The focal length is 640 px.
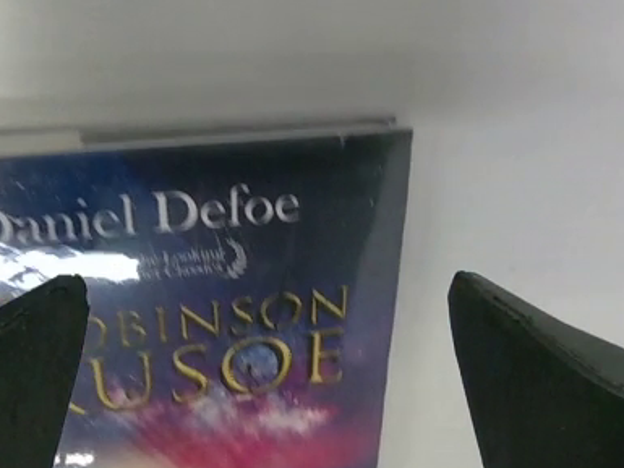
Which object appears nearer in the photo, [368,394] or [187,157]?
[187,157]

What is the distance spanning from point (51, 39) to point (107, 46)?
1.4 cm

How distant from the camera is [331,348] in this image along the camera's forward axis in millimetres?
198

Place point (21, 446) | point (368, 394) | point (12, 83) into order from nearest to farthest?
point (21, 446)
point (12, 83)
point (368, 394)

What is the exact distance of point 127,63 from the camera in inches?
6.28

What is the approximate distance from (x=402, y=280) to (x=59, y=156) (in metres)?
0.118

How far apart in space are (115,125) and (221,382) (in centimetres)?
8.3

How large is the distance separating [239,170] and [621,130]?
0.421 ft

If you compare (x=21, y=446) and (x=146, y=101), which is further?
(x=146, y=101)

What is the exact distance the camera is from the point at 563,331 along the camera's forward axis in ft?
0.354

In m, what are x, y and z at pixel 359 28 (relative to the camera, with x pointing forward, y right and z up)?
(0.171, 0.013, 0.056)

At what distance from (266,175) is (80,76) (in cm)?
5.5

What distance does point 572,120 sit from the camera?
203mm

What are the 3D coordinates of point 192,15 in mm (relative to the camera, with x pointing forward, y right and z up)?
(158, -31, 56)

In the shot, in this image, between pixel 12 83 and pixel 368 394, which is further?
pixel 368 394

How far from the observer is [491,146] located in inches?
7.85

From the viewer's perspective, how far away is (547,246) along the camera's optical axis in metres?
0.223

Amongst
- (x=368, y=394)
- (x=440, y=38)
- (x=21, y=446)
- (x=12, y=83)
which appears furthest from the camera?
(x=368, y=394)

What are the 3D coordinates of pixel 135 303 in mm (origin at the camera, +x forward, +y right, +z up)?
(172, -49, -19)

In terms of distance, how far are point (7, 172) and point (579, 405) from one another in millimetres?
129

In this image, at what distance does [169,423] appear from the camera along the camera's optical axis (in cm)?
19.6

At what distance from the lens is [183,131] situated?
171 mm

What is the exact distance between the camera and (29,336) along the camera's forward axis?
11.3 centimetres
